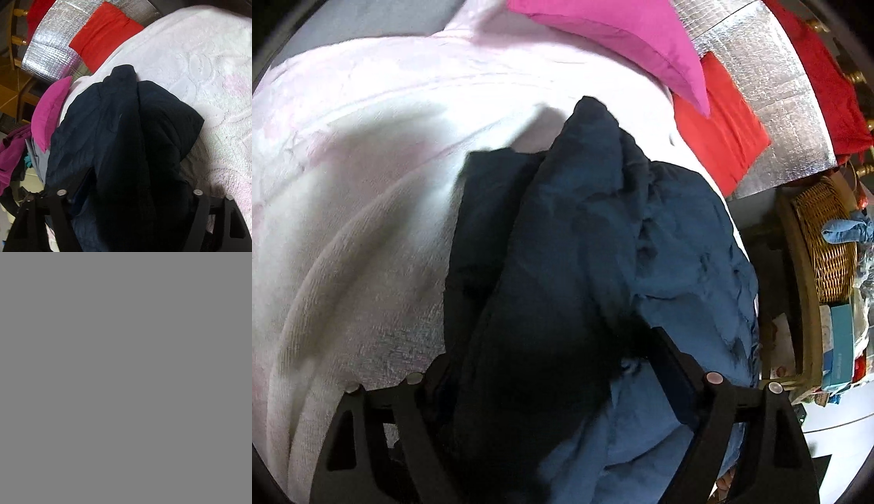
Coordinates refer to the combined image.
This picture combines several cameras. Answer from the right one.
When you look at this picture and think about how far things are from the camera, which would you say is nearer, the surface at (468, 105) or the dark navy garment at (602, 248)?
dark navy garment at (602, 248)
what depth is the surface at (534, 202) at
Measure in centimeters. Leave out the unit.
10.4
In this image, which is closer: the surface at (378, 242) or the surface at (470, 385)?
surface at (470, 385)
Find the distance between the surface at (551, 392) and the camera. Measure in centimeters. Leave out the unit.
7.7
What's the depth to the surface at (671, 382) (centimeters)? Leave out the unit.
7.9
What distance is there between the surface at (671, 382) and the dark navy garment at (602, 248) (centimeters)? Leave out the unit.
6.5
